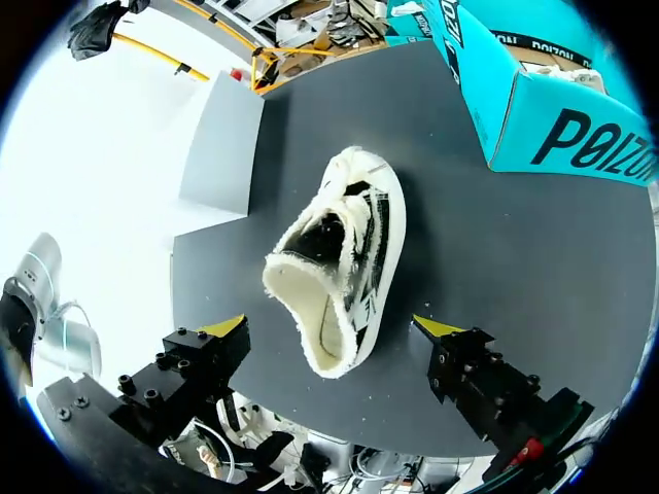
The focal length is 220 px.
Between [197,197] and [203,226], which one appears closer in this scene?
[197,197]

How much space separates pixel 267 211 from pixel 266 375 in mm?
285

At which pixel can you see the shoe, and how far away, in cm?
[346,247], 17.1 cm

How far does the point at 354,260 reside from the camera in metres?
0.177

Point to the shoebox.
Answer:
(535, 102)

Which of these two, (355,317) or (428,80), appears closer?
(355,317)

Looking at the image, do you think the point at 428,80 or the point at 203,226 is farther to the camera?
the point at 203,226

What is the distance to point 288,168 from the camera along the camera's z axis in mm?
338

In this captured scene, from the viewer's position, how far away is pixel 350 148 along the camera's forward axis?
0.730ft

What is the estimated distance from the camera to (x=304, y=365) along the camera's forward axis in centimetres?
28.3

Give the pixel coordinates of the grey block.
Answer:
[222, 143]

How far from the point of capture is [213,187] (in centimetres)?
30.7

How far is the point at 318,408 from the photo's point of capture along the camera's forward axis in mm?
263

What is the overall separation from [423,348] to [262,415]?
1.893 m

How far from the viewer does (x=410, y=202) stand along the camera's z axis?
0.238 m

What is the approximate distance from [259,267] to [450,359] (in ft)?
1.056

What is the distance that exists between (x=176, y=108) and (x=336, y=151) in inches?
69.56

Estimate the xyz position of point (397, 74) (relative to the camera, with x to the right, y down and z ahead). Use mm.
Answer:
(107, -272, 257)

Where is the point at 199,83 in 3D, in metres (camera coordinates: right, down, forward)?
(-1.145, -1.400, 1.232)

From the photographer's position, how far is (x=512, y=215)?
0.577 feet
